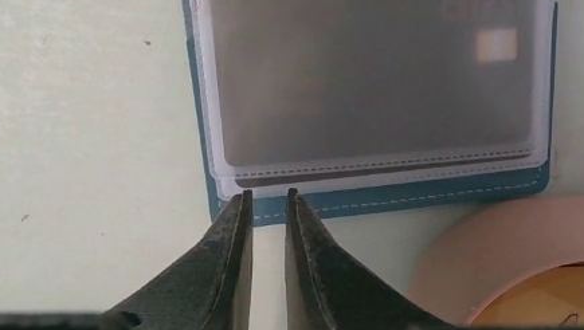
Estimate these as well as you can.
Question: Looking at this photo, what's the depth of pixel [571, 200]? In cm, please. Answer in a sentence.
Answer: The camera sees pixel [571, 200] at a depth of 17.8 cm.

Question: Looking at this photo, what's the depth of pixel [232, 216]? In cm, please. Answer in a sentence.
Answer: The camera sees pixel [232, 216] at a depth of 12.2 cm.

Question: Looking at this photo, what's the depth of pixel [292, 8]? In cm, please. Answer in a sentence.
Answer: The camera sees pixel [292, 8] at a depth of 14.7 cm.

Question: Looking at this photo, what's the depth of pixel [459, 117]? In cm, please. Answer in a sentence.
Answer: The camera sees pixel [459, 117] at a depth of 16.1 cm.

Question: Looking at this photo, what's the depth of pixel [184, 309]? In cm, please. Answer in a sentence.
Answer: The camera sees pixel [184, 309] at a depth of 7.7 cm.

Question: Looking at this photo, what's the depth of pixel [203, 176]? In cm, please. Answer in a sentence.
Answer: The camera sees pixel [203, 176] at a depth of 17.4 cm.

